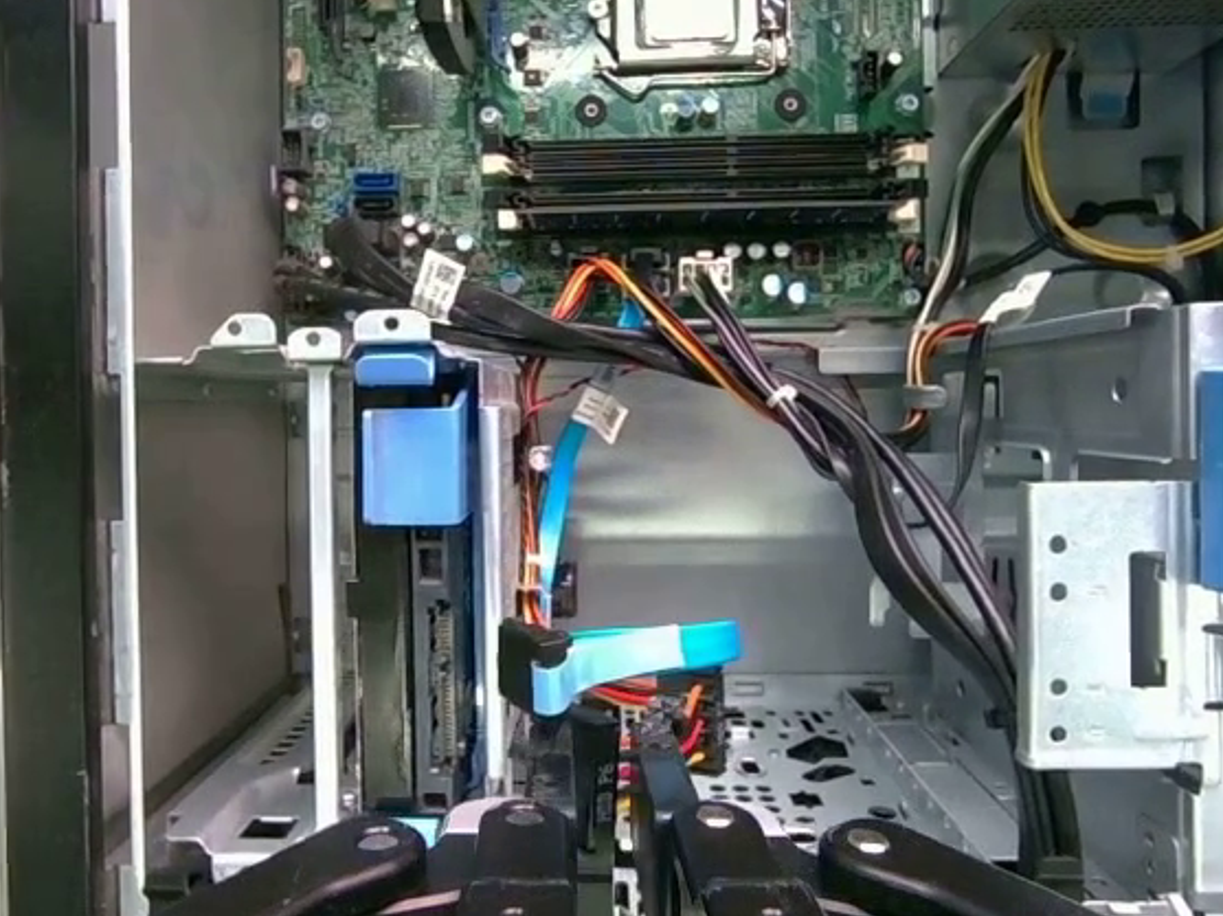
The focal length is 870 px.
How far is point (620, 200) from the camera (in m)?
0.318
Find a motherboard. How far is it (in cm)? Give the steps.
Pixel: (662, 75)
Edges: (286, 101), (925, 101)
Span in the image = 925 - 286 = 639 px
Actual span ≈ 24.3 cm
Depth = focal length * actual span / span in the image = 870 * 24.3 / 639 = 33.1 cm
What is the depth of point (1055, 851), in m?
0.198
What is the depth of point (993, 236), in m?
0.328
